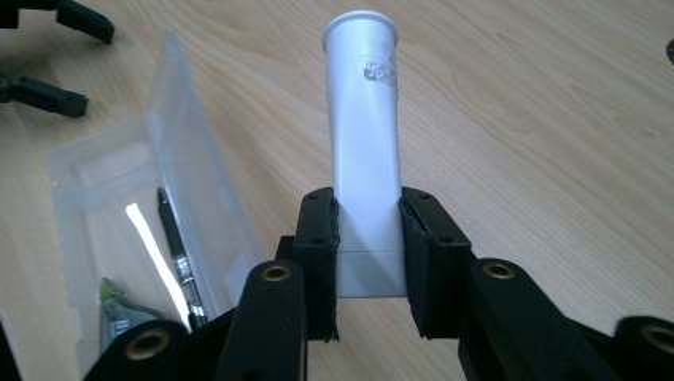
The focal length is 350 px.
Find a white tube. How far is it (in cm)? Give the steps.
Position in the image: (361, 34)
Endpoints: (332, 155), (397, 153)
Span in the image = √((397 - 332)² + (155 - 153)²) = 65 px
Actual span ≈ 1.9 cm
Depth = focal length · actual span / span in the image = 350 · 1.9 / 65 = 10.2 cm
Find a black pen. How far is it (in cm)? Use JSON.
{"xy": [186, 277], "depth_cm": 21.8}
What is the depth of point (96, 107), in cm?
27.8
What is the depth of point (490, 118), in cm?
26.0
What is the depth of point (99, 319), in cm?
20.9
